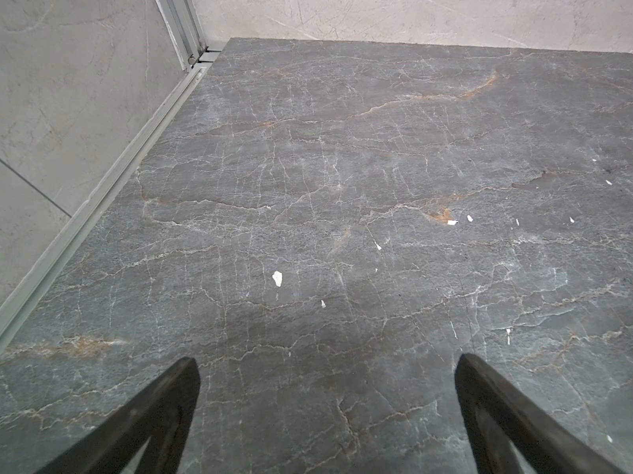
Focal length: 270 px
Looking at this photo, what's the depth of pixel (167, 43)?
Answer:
34.2cm.
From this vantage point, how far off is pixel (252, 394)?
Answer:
14.5cm.
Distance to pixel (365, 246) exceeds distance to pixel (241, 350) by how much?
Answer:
2.8cm.
